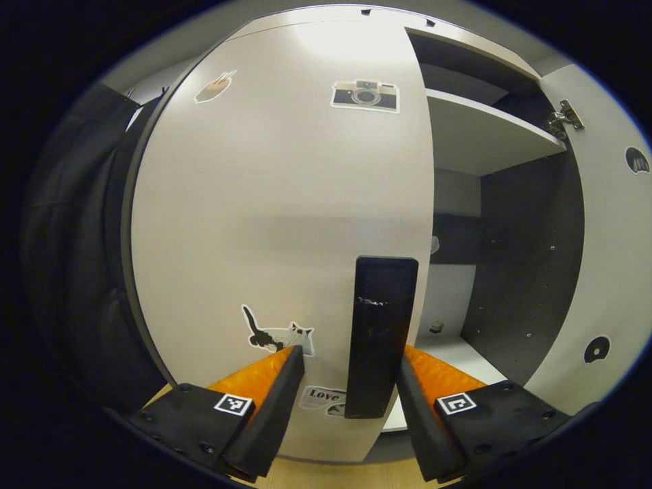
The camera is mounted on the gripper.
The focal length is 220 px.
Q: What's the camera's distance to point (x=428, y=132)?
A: 11.6 centimeters
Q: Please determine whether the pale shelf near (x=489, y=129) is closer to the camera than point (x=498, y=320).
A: Yes
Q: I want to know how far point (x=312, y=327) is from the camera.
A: 13.9 centimeters
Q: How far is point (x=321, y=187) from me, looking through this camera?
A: 12.9 centimeters
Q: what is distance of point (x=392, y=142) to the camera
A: 12.1 centimeters
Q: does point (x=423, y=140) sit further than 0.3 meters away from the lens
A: No
